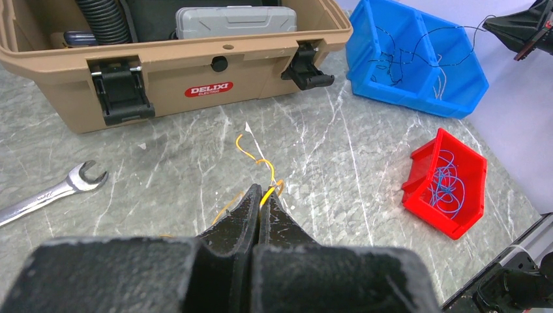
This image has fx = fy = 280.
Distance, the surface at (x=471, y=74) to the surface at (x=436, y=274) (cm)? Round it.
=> Around 47 centimetres, point to point.
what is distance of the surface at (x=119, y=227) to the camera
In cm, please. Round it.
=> The depth is 38 centimetres.
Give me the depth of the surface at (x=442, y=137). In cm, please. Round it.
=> The camera is 55 centimetres from the surface at (x=442, y=137).
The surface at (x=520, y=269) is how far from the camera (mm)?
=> Roughly 559 millimetres.
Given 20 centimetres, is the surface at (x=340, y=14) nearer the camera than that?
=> no
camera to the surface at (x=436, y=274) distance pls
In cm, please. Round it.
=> The surface at (x=436, y=274) sits about 50 centimetres away.
